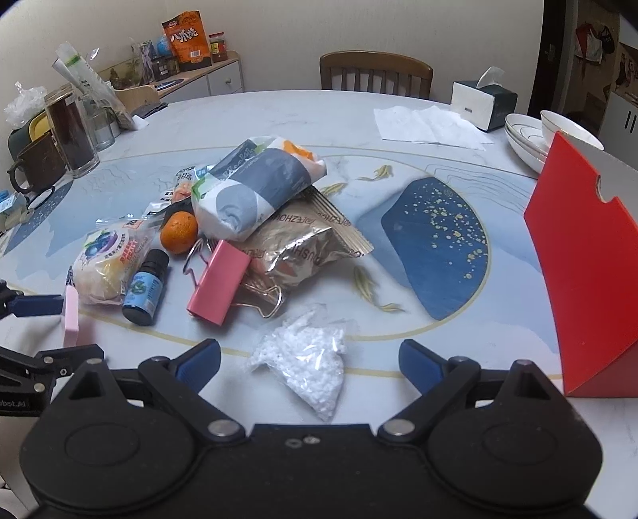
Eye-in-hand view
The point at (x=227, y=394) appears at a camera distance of 160 mm.
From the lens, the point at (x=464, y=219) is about 256 mm away.
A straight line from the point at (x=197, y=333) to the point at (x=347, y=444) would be 161 mm long.
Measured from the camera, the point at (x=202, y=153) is 374 mm away.
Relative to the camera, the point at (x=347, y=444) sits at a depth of 52 mm.
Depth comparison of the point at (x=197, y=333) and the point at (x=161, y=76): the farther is the point at (x=161, y=76).
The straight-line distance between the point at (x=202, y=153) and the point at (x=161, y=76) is 847 mm.
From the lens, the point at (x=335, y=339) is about 155 mm away.
